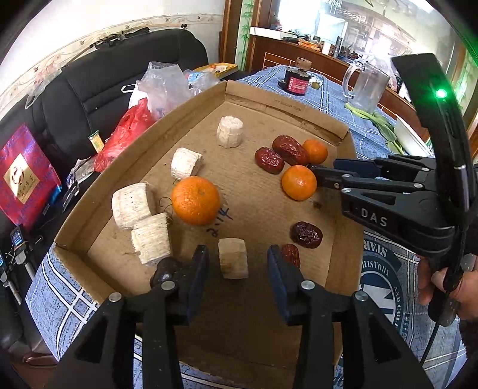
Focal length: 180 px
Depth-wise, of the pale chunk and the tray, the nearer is the pale chunk.
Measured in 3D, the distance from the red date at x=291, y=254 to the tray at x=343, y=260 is 5 centimetres.
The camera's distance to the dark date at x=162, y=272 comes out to 10 centimetres.
